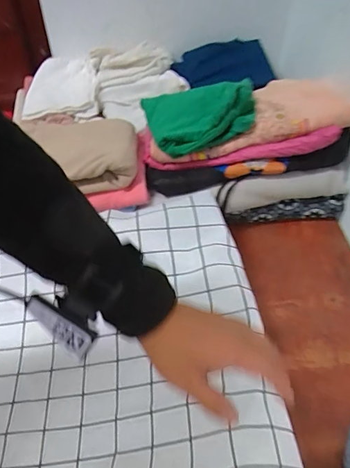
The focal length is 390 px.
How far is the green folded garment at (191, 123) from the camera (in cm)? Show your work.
Opposite edges: (149, 130), (255, 108)
True span: about 19.2 cm
Span in pixels = sqrt((255 - 149)^2 + (130 - 108)^2) = 108 px
Distance = focal length * true span / span in pixels = 390 * 19.2 / 108 = 69.3 cm
